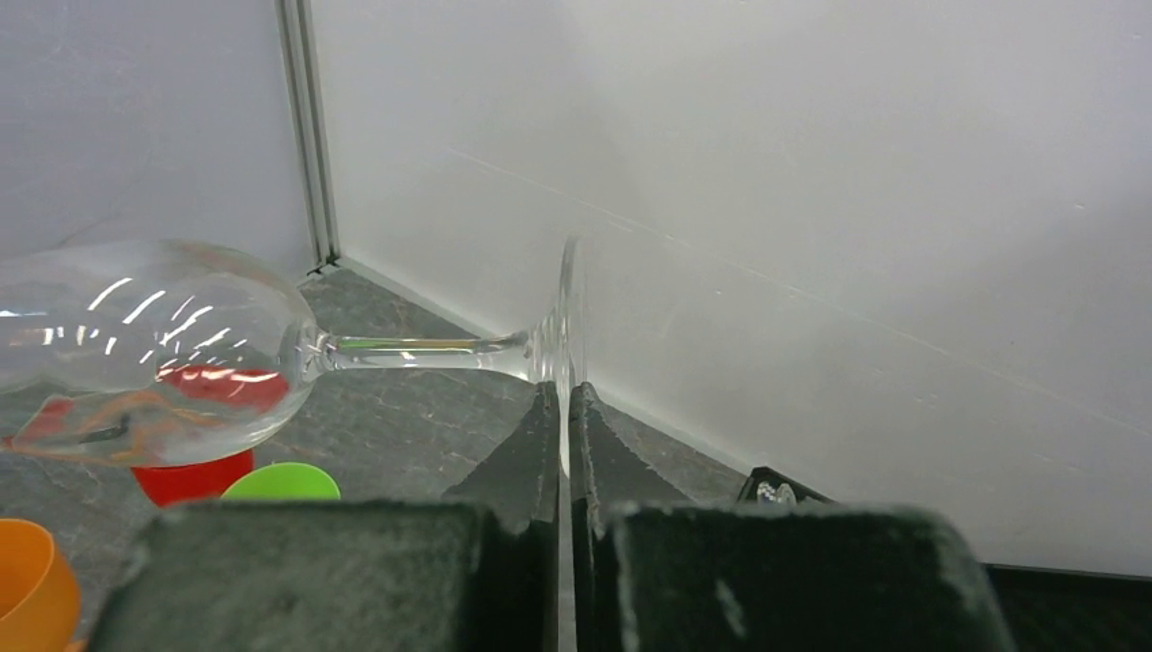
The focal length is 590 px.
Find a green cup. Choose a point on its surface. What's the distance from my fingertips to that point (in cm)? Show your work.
Where the fingertips would meet: at (566, 394), depth ≈ 15.0 cm
Green cup: at (290, 481), depth ≈ 43.6 cm
Forward = object depth - fingertip depth = 43.6 - 15.0 = 28.6 cm
Right of the fingertips ≈ -21.0 cm
Down from the fingertips ≈ 9.8 cm
Total distance = sqrt(forward^2 + right^2 + down^2) = sqrt(28.6^2 + (-21.0)^2 + 9.8^2) = 36.8 cm
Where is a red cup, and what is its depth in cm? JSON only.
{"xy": [197, 481], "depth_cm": 43.3}
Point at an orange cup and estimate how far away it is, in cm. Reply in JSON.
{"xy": [45, 583], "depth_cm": 35.0}
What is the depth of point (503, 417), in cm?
71.3
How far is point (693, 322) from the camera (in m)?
0.671
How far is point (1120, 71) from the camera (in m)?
0.399
